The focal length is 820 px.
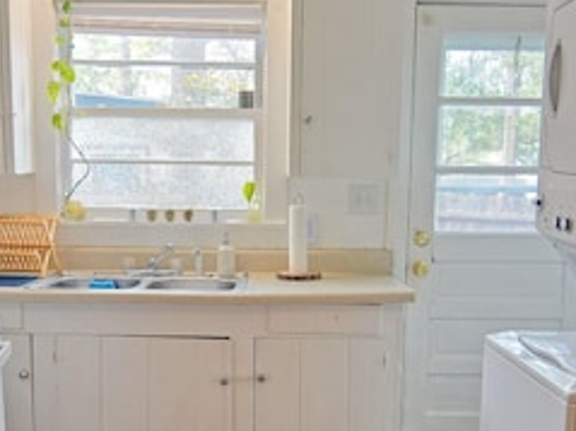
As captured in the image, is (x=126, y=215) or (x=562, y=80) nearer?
(x=562, y=80)

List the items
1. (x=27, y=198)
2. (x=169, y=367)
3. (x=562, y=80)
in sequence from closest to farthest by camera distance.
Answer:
(x=562, y=80)
(x=169, y=367)
(x=27, y=198)

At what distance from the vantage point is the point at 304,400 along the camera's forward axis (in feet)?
9.88

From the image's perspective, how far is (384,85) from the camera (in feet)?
10.7

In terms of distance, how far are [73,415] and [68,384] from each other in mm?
122

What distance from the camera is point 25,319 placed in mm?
2975

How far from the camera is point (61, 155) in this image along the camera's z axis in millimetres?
3530

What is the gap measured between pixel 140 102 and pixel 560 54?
6.16 feet

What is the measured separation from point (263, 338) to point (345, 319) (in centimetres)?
31

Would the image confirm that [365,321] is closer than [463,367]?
Yes

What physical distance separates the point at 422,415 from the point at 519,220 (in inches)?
38.5

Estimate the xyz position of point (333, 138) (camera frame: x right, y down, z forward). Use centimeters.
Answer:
(18, -29, 326)

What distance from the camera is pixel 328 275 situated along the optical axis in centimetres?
342

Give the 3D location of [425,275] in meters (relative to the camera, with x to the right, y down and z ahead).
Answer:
(0.61, 0.28, 3.65)

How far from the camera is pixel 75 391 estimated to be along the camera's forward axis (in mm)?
2987

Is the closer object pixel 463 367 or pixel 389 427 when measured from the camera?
pixel 389 427

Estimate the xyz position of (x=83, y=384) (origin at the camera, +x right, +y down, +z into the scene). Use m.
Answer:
(-0.77, 0.63, 2.99)

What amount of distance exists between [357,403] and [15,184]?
1.73m

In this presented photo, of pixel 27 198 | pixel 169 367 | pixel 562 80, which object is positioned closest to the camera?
pixel 562 80

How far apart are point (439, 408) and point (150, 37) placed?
6.82ft

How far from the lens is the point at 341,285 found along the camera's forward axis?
316 cm

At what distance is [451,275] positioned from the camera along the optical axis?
3.67 metres

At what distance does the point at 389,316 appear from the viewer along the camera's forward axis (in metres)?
3.02
